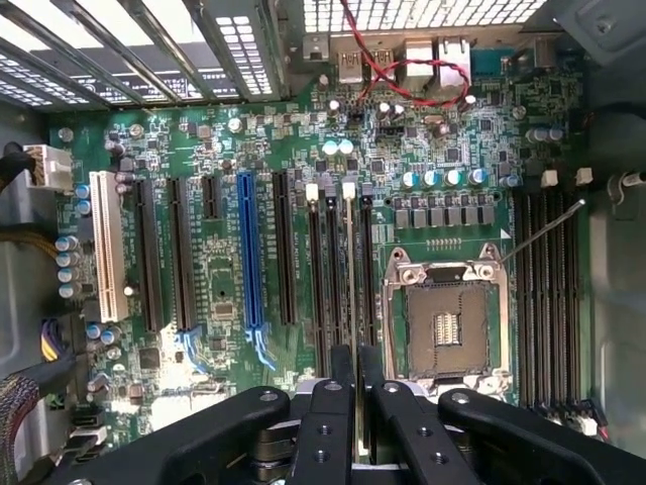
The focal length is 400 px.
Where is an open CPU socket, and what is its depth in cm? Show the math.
Pixel: (444, 323)
Edges: (383, 324), (507, 320)
Span in the image = sqrt((507 - 383)**2 + (324 - 320)**2) = 124 px
True span ~ 7.8 cm
Depth = focal length * true span / span in the image = 400 * 7.8 / 124 = 25.2 cm
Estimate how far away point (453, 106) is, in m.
0.239
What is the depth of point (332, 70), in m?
0.233
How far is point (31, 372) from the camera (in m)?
0.176
